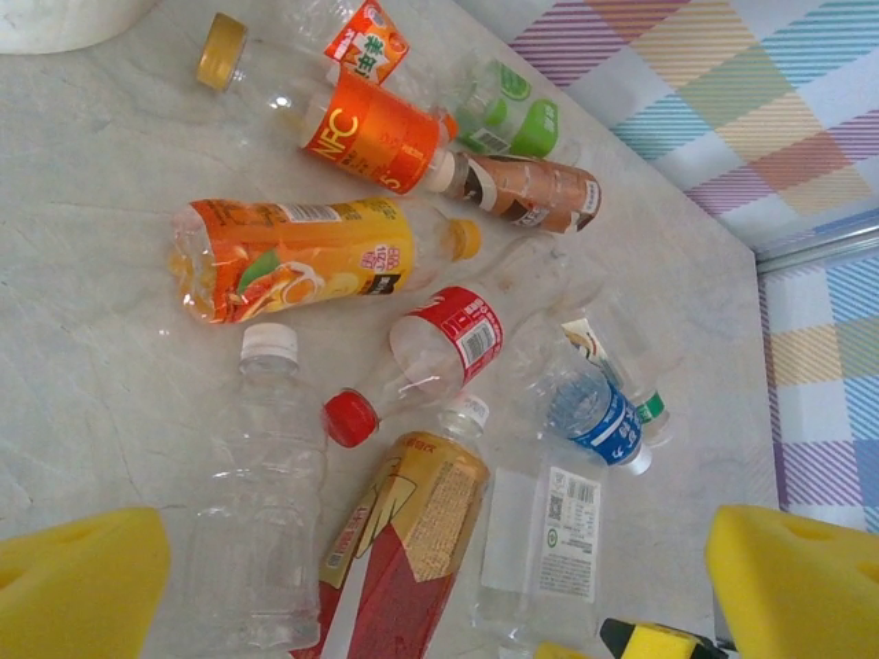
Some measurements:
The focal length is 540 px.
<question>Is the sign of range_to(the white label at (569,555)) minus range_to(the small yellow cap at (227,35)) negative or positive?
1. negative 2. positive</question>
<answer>2</answer>
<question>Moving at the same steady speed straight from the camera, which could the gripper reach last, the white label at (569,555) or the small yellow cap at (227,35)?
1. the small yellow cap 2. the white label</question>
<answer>2</answer>
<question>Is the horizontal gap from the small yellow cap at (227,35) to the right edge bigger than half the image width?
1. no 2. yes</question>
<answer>2</answer>
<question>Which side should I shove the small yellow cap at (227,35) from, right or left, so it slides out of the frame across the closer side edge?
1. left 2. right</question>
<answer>2</answer>
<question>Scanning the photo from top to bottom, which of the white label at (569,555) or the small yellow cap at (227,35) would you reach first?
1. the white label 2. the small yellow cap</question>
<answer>2</answer>
